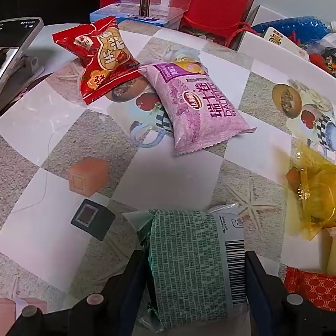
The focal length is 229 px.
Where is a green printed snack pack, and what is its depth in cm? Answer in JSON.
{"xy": [193, 262], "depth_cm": 10.7}
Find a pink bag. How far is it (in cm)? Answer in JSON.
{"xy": [196, 106], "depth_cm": 15.0}
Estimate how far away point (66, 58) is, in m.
0.199
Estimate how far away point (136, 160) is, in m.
0.158
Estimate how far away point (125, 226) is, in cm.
13.6
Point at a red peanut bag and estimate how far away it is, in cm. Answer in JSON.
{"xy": [104, 58], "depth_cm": 15.4}
